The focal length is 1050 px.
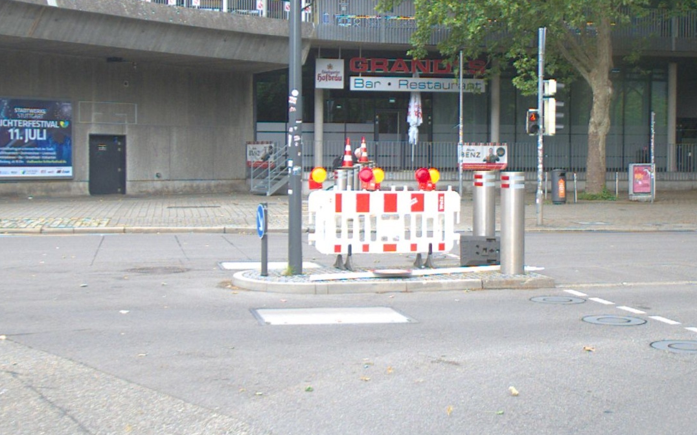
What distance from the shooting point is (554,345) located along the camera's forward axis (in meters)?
9.44

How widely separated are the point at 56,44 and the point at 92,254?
56.3 ft

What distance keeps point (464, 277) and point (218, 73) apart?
2990 cm

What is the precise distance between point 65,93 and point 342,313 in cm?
2849

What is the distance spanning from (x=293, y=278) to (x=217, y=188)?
29089 mm

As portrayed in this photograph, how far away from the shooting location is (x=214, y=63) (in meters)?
38.5

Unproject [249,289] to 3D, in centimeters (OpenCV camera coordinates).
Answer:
(-123, 85, 1304)

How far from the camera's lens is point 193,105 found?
41.1 m

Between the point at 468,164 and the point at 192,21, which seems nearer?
the point at 192,21

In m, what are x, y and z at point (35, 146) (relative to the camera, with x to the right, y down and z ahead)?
(-10.86, -2.35, 36.42)

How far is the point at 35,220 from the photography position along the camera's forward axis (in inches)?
1035

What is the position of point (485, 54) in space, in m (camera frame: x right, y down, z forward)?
(5.67, -6.45, 42.94)

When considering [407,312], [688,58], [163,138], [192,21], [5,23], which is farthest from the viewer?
[688,58]

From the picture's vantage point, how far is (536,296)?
1270 cm

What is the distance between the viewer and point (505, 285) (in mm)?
13295

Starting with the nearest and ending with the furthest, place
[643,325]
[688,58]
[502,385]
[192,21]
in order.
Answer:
1. [502,385]
2. [643,325]
3. [192,21]
4. [688,58]

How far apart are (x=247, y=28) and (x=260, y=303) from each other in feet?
84.5

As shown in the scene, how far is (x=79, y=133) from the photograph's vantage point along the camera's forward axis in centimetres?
3768

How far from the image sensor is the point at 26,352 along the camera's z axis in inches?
344

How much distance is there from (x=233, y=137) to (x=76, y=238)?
66.5 feet

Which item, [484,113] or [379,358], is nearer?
[379,358]

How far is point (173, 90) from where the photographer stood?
132 ft

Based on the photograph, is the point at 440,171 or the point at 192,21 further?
the point at 440,171
